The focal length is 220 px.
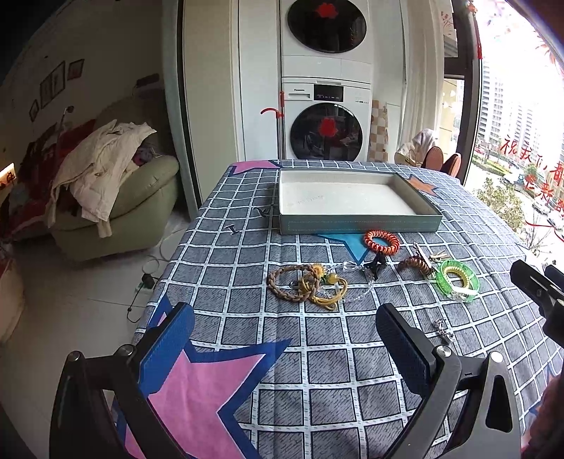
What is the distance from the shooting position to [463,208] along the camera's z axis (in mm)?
408

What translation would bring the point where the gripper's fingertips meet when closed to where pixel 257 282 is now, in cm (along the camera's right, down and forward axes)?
(-3.1, 1.4, 12.4)

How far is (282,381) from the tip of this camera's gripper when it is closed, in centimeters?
9.1

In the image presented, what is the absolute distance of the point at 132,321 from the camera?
30.41 inches

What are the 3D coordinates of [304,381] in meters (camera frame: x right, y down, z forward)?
(0.017, 0.121, 0.160)

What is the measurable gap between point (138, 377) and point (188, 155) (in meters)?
1.267

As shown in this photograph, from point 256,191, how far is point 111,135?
1.076 meters

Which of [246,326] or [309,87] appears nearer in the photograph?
[246,326]

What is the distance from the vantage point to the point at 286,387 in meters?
0.155

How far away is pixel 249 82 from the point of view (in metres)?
1.095

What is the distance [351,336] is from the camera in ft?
0.634

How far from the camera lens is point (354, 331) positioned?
198 mm

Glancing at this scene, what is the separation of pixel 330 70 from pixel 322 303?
1.404m

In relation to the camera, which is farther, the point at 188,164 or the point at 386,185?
the point at 188,164

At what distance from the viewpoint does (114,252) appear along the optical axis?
0.962 meters

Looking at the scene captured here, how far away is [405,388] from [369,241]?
207 mm

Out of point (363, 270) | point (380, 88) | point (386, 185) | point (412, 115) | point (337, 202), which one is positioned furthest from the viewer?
point (380, 88)

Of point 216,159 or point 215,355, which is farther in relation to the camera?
point 216,159

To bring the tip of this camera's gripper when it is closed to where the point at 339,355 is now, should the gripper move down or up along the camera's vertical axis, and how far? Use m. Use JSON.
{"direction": "down", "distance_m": 0.070}

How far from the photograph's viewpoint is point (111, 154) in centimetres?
76.9

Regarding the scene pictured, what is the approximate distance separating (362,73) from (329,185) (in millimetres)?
1164

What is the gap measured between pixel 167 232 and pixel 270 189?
109.4 cm

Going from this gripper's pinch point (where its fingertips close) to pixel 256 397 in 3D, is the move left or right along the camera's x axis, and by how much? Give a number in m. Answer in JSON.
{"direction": "left", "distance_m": 0.023}

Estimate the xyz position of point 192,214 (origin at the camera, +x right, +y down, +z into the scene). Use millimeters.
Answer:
(-605, -175, 1333)

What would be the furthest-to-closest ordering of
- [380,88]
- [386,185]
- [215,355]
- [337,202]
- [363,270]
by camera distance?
[380,88], [386,185], [337,202], [363,270], [215,355]

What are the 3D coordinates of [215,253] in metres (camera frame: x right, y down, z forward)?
(-0.100, 0.017, 0.305)

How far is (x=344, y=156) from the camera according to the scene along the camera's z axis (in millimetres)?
1381
